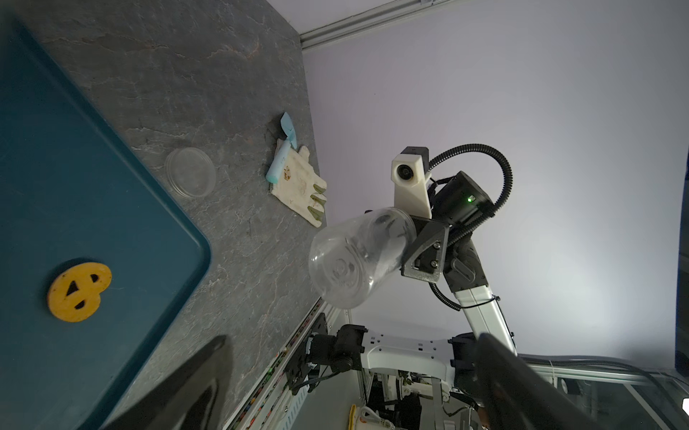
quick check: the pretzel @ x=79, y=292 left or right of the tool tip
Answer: left
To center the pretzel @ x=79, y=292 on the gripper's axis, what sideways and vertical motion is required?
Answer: 23.7 cm left, then 6.8 cm down
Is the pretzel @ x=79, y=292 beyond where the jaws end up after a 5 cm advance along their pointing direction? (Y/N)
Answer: Y
